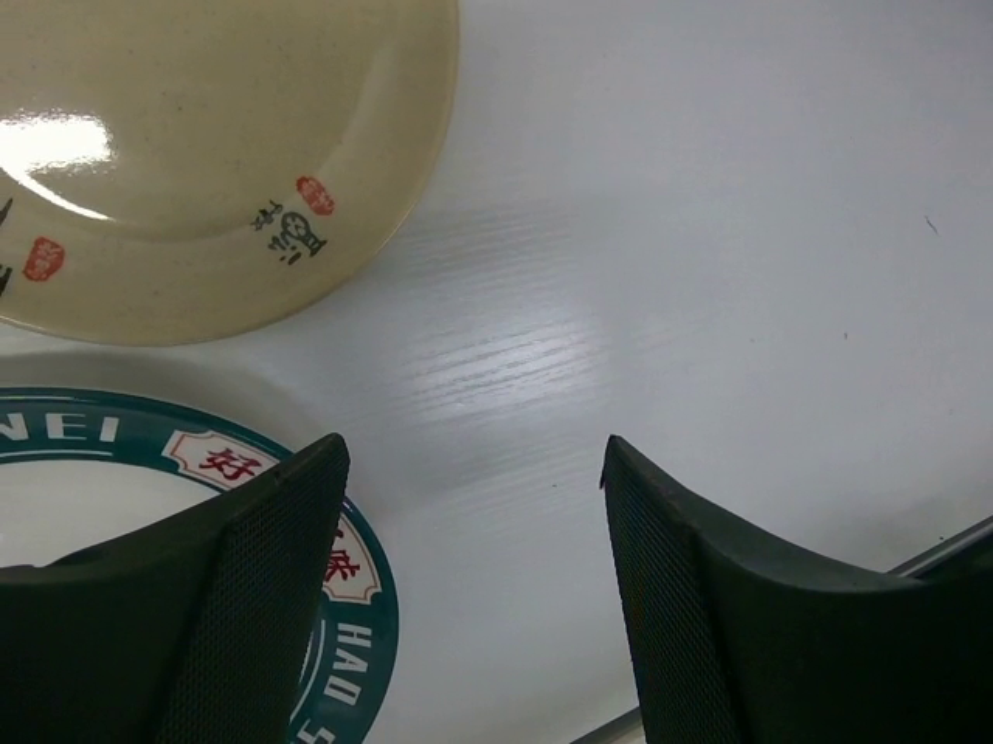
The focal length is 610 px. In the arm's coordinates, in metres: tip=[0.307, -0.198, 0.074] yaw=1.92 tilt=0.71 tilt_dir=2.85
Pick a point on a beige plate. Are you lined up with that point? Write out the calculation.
Beige plate: pixel (204, 155)
Going straight down, the gripper lands at: (391, 371)
Error right in the picture ≈ -0.049 m
Error up in the picture ≈ 0.067 m
Picture right, in the arm's axes = (cos(yaw), sin(yaw)) = (cos(1.92), sin(1.92)) = (-0.342, 0.940)
Picture up, in the arm's axes = (-sin(yaw), cos(yaw)) = (-0.940, -0.342)
Move = error right × picture right + error up × picture up = -0.049 × (-0.342, 0.940) + 0.067 × (-0.940, -0.342) = (-0.046, -0.069) m
Target = tip + move = (0.307, -0.198) + (-0.046, -0.069) = (0.261, -0.267) m
Length of the move = √((-0.046)² + (-0.069)²) = 0.083 m
Lined up (within 0.02 m)? 0.083 ≥ 0.02, so no
